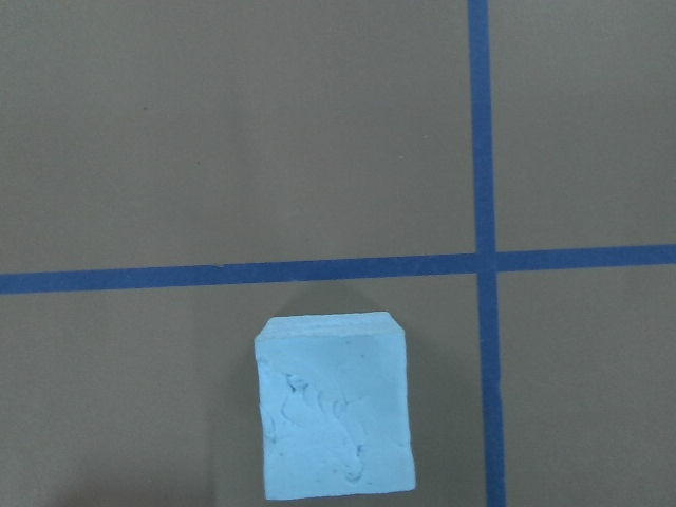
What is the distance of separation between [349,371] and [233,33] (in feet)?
0.555

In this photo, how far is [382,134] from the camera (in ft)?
0.792

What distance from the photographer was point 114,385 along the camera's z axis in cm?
24.3

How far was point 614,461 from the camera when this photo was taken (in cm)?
25.2

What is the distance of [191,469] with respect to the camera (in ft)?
0.806

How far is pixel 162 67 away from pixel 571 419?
0.270 m

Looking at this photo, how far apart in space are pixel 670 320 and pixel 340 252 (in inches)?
6.77

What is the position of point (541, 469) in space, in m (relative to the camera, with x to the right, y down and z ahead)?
(0.104, 0.110, 0.251)

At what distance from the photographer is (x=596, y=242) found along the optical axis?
9.71 inches

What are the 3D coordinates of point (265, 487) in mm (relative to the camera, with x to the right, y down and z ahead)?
(-27, 87, 185)

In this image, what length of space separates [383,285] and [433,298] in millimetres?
26

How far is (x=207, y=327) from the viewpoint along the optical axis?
243 millimetres

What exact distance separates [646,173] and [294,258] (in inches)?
7.17

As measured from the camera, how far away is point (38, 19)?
0.234 m

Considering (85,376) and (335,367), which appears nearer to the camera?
(335,367)

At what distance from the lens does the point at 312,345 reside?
0.185m

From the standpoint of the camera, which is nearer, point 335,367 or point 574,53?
point 335,367

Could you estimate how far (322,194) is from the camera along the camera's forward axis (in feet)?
0.793

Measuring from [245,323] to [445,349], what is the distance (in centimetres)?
10.1

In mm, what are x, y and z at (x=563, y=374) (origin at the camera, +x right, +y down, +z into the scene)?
(115, 60, 249)
